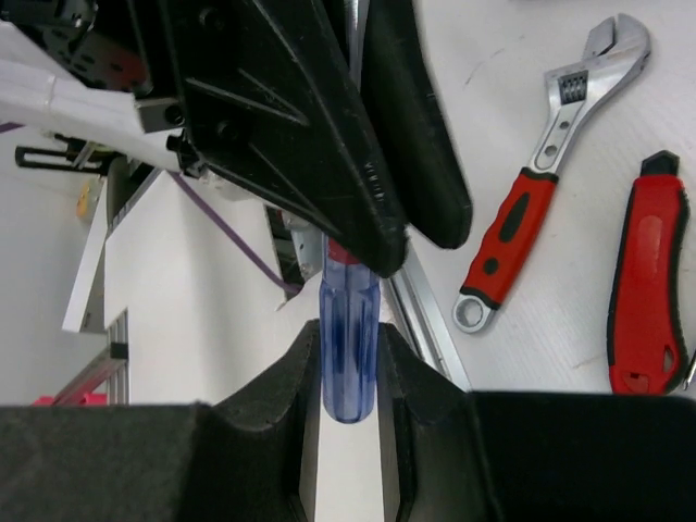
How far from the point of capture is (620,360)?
0.249 metres

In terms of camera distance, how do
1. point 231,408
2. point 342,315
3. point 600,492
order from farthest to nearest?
1. point 342,315
2. point 231,408
3. point 600,492

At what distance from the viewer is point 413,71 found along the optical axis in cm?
9.5

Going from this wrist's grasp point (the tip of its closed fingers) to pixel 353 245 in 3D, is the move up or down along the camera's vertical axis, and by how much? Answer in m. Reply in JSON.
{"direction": "up", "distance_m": 0.028}

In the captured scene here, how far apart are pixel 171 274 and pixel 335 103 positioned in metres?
0.661

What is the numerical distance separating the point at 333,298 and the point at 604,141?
0.270 meters

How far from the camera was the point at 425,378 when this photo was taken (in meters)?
0.091

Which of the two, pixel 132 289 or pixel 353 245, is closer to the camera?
pixel 353 245

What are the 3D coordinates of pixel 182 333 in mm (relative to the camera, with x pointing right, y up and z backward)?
(-248, -100, -617)

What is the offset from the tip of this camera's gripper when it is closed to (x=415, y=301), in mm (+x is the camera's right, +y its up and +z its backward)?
(57, -10, -228)

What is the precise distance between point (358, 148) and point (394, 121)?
0.015 m

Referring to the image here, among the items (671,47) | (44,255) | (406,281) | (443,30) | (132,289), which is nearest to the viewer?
(671,47)

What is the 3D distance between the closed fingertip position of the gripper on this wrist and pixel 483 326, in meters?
0.204

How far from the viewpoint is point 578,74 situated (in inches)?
12.24

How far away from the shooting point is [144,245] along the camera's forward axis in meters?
0.784

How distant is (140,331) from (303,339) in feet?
2.253

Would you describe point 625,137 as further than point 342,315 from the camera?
Yes

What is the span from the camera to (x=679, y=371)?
0.765 feet

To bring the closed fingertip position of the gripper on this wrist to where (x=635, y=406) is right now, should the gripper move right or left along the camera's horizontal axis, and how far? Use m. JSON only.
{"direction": "right", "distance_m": 0.025}

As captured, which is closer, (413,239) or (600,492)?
(600,492)

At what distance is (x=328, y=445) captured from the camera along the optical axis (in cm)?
39.2

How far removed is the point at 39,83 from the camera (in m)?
0.326

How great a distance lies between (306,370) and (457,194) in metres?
0.052

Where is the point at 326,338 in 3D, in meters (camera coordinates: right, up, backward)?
(-0.008, -0.024, -0.135)

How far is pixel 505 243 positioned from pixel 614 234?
0.071m

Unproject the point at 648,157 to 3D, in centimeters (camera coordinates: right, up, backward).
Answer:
(19.3, 7.0, -27.7)

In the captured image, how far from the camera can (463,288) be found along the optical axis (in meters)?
0.335
